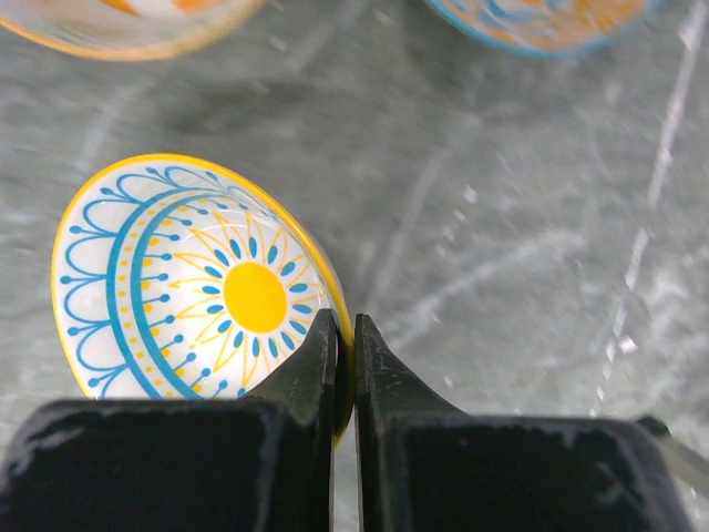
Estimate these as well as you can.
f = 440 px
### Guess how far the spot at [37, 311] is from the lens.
0.194m.

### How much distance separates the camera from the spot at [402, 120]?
0.200m.

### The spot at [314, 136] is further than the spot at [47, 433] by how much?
0.163m.

